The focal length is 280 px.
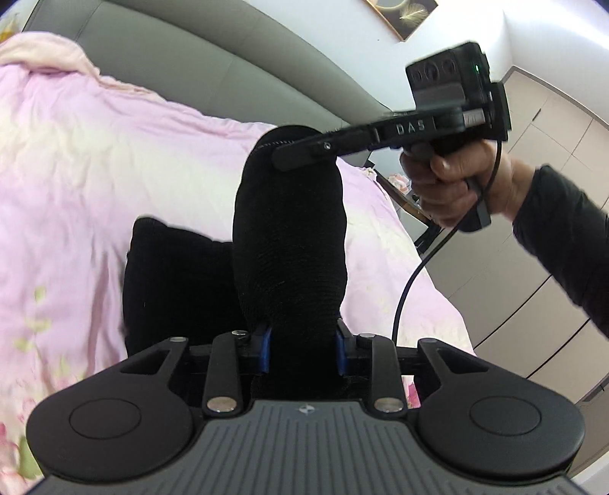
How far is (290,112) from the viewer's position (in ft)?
3.628

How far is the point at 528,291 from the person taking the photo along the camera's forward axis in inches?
53.61

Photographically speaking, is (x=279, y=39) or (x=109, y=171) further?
(x=279, y=39)

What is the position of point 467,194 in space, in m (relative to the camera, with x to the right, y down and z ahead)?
(0.135, -0.051, 0.209)

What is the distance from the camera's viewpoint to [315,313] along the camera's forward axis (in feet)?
0.421

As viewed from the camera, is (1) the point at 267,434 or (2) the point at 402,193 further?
(2) the point at 402,193

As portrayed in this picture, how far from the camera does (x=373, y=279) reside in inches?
24.47

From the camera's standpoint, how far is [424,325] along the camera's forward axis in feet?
1.949

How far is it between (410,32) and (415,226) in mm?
1235

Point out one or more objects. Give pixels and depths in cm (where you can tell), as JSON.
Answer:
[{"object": "pink quilt", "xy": [95, 171], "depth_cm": 29.8}, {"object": "black knit pants", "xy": [289, 236]}, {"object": "grey headboard", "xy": [190, 57], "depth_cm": 74.7}]

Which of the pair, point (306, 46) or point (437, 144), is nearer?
point (437, 144)

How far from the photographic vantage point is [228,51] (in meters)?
0.823

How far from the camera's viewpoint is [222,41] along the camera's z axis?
2.580 ft

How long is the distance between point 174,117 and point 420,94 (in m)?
0.621

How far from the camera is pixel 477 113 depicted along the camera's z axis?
0.175 m

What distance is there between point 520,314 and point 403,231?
109.4 cm

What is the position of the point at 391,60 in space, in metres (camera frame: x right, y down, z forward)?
(0.478, -1.096, 1.284)

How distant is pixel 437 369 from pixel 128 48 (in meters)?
1.066
